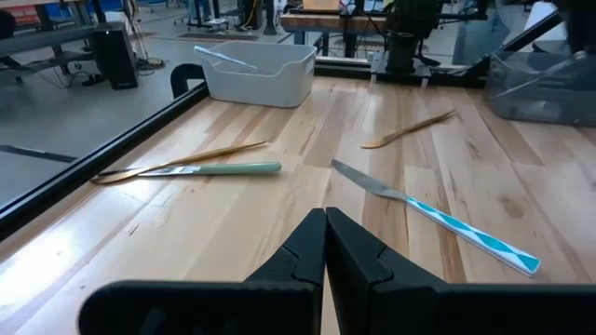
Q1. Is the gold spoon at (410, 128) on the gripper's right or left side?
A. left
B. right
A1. B

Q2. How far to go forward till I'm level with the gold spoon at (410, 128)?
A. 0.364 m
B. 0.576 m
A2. A

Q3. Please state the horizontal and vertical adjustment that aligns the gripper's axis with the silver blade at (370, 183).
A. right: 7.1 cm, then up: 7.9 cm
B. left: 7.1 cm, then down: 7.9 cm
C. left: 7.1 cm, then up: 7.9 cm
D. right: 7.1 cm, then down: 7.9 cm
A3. D

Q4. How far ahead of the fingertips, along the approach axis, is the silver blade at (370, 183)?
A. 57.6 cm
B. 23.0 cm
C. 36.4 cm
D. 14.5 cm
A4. B

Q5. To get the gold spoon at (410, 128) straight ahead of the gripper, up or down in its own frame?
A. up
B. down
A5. B

